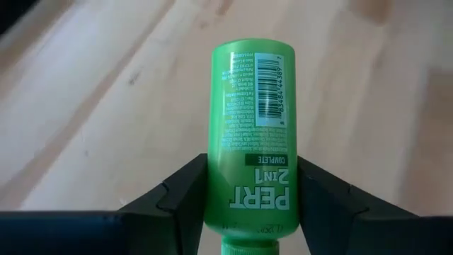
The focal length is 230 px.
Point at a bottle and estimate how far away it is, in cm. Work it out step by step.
Pixel: (253, 127)
Opposite edges: (208, 146), (296, 146)
Size in pixels = 296 − 208 = 88 px
Actual size ≈ 3.5 cm
Distance from the camera = focal length × actual size ÷ size in pixels = 230 × 3.5 ÷ 88 = 9.1 cm
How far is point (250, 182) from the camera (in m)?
0.082
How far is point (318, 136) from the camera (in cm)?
16.7
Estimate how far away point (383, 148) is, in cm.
16.8
